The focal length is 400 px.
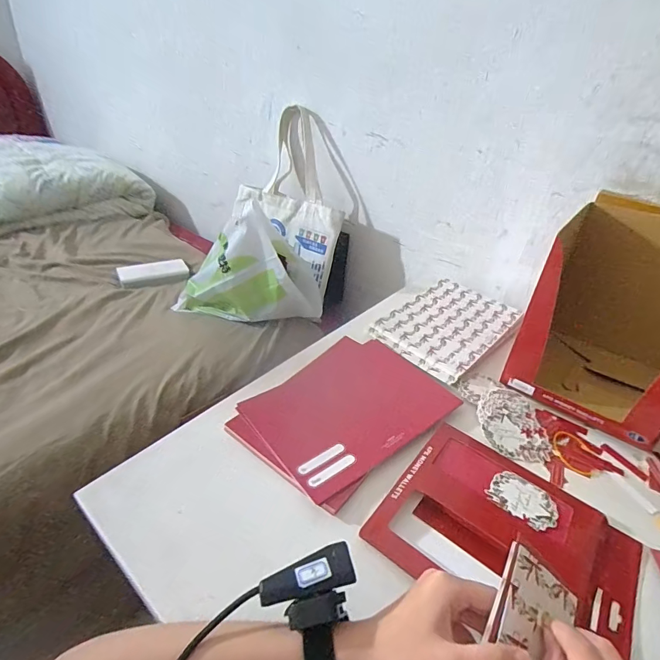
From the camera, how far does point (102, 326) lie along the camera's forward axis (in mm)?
861

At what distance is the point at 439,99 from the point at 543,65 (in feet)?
0.598

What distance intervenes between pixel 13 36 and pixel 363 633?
201.5 centimetres

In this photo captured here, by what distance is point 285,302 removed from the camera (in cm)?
86.6

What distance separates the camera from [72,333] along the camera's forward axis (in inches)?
32.54

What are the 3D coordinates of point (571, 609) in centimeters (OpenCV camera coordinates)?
(19.0, 22.0, 31.2)

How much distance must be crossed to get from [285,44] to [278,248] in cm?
48.5

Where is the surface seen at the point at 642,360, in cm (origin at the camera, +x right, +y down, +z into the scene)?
(52.4, 5.2, 66.3)

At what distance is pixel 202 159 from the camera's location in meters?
1.284

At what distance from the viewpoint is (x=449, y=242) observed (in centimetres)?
86.1

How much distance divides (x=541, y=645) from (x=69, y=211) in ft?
4.743

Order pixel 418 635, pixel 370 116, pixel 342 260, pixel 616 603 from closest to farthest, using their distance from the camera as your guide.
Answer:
1. pixel 418 635
2. pixel 616 603
3. pixel 370 116
4. pixel 342 260

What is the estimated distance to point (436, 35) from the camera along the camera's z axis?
2.438 ft

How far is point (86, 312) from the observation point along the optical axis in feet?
2.928

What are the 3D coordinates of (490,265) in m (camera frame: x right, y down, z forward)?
(0.334, -0.133, 0.820)

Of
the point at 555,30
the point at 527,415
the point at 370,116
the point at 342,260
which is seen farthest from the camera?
the point at 342,260

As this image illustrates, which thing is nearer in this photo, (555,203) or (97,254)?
(555,203)

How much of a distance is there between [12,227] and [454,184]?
4.095 feet

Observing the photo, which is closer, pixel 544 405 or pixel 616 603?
pixel 616 603

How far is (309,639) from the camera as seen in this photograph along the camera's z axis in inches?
10.77

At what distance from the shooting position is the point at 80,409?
2.099 ft

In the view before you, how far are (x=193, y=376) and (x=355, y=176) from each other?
58.9 centimetres

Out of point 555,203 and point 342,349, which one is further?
point 555,203
